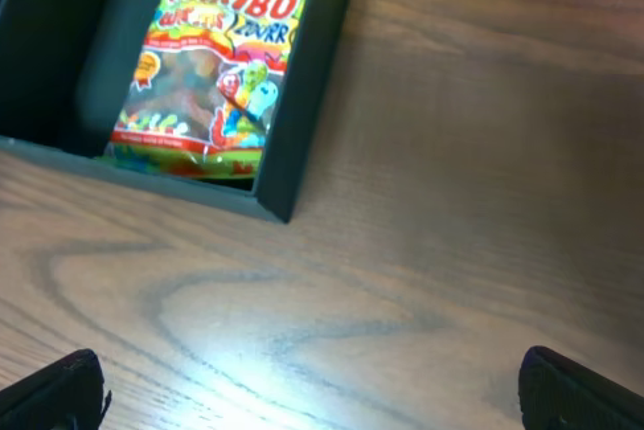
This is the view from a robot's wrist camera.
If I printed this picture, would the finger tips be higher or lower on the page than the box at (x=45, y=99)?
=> The finger tips are lower in the picture.
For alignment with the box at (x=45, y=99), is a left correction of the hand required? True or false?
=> True
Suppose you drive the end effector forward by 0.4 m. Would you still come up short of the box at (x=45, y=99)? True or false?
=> False
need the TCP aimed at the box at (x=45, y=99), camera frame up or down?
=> Looks like up.
